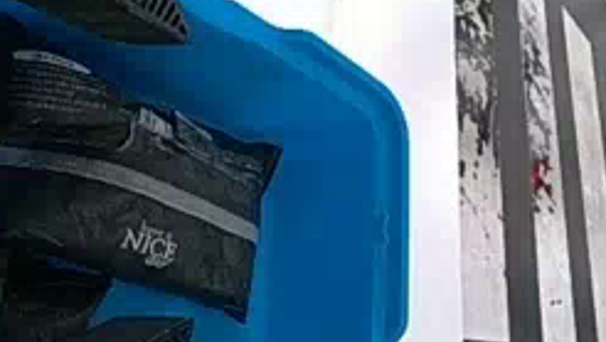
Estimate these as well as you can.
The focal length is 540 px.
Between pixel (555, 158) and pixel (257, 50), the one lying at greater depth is pixel (555, 158).
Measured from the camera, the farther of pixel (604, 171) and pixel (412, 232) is pixel (604, 171).
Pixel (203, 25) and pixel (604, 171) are 149.0 in apart.
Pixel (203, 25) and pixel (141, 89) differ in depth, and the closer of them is pixel (203, 25).
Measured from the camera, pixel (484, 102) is 89.2 in away.
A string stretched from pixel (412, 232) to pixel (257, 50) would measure 8.2 in.
